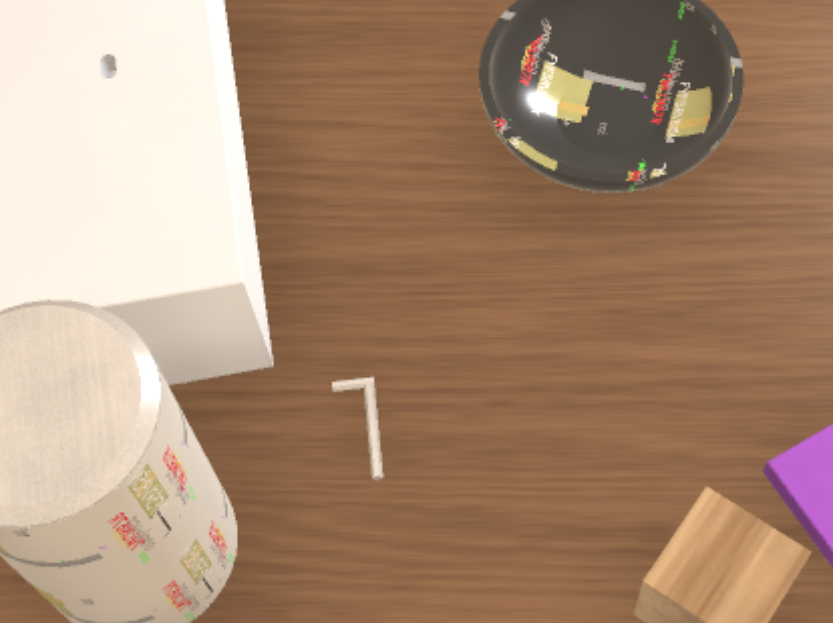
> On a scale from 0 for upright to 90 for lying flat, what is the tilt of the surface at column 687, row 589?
90 degrees
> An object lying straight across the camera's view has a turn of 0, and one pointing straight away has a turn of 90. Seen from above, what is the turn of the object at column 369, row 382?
84 degrees
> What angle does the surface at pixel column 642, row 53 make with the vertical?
61 degrees
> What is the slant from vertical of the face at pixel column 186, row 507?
0 degrees
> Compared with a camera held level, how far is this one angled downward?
61 degrees
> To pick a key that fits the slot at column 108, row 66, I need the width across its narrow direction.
0.6 cm
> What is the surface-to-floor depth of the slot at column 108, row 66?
0.9 cm
